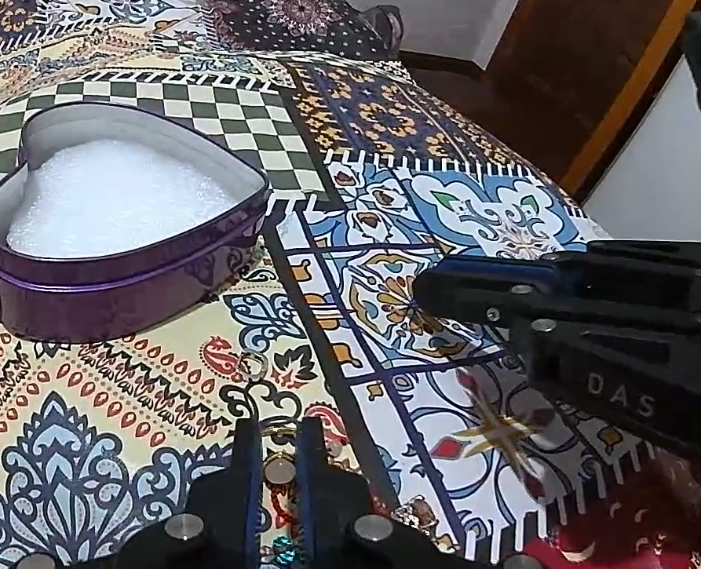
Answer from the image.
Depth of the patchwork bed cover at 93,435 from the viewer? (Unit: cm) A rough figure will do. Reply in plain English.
The patchwork bed cover at 93,435 sits about 11 cm away.
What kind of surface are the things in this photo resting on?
They are resting on a cloth cover with a colourful patchwork of printed patterns, which looks like a bedspread.
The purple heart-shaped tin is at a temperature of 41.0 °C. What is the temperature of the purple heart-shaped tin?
The purple heart-shaped tin is at 41.0 °C.
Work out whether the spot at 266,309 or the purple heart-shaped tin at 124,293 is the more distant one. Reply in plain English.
The spot at 266,309, it's more distant.
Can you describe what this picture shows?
An open heart-shaped container with white padding inside sits on a brightly patterned cloth, with black gripper fingers at the bottom and another black gripper reaching in from the right.
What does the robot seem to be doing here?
Handling small jewellery-like items, perhaps to put in the box
